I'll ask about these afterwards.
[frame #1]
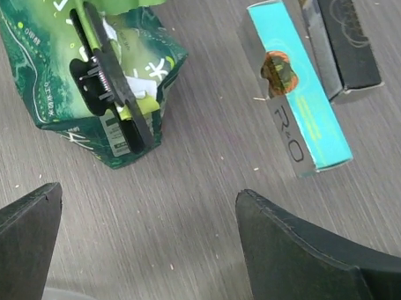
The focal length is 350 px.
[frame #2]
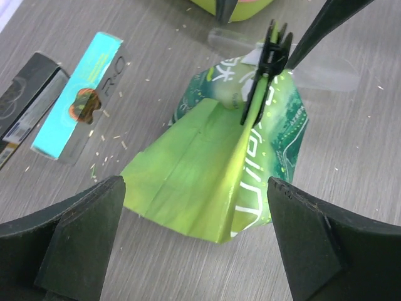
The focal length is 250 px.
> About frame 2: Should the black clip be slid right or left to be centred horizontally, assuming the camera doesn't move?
left
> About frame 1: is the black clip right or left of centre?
left
